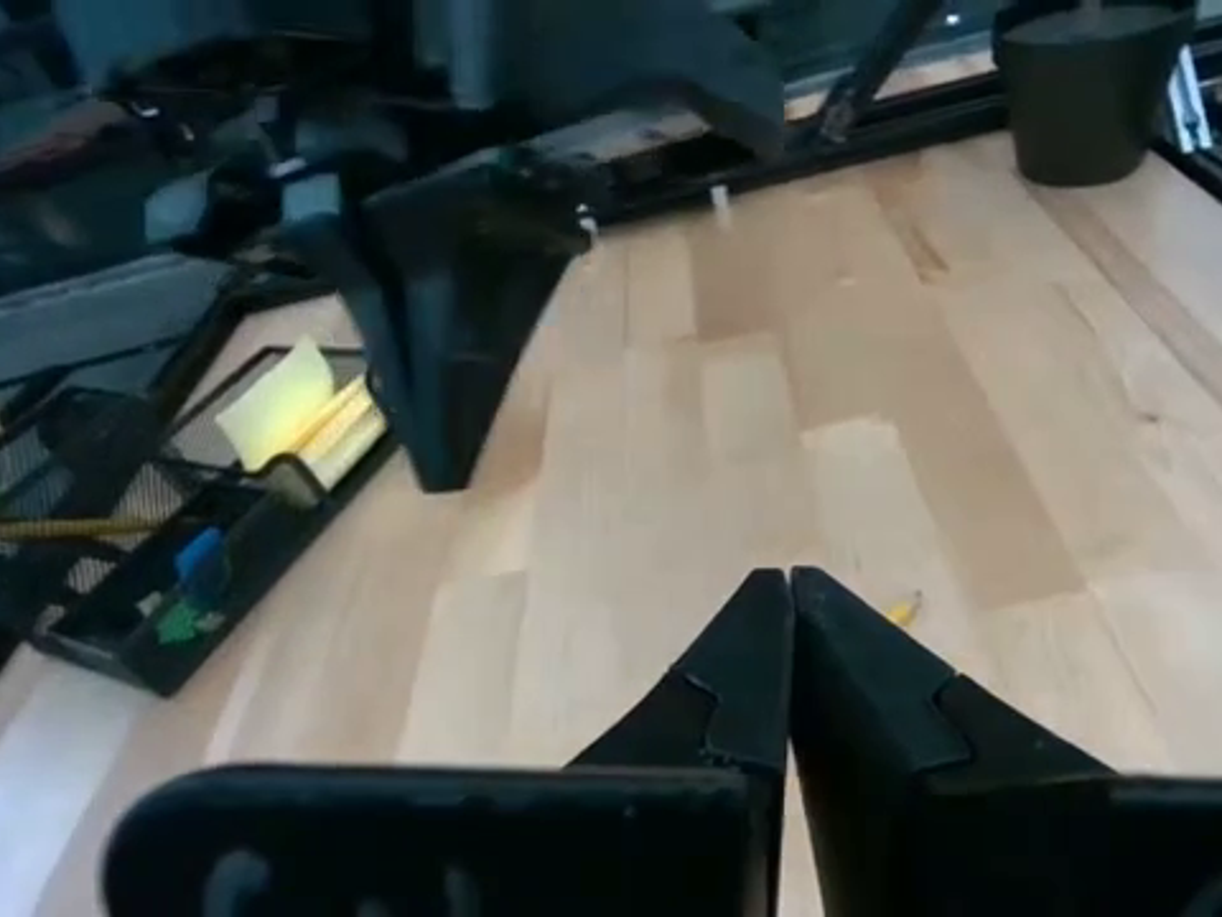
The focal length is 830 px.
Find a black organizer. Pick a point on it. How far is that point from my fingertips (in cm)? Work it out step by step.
Where the fingertips would meet: pixel (786, 611), depth ≈ 11.0 cm
Black organizer: pixel (123, 597), depth ≈ 40.9 cm
Forward = object depth - fingertip depth = 40.9 - 11.0 = 29.9 cm
Right of the fingertips ≈ -30.4 cm
Down from the fingertips ≈ 4.6 cm
Distance = √(forward² + right² + down²) = √(29.9² + (-30.4)² + 4.6²) = 42.9 cm
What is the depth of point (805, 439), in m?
0.419
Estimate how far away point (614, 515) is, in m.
0.409
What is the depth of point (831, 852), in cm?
8.1
